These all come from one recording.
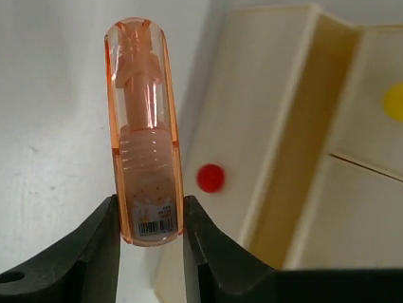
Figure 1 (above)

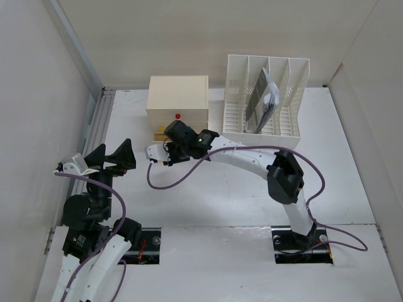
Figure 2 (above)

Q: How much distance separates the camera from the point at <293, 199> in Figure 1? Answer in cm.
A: 25.0 cm
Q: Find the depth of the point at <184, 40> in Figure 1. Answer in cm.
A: 25.0 cm
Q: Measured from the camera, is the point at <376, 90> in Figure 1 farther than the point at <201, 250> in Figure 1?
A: yes
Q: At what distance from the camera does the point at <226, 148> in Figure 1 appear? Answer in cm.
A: 24.4 cm
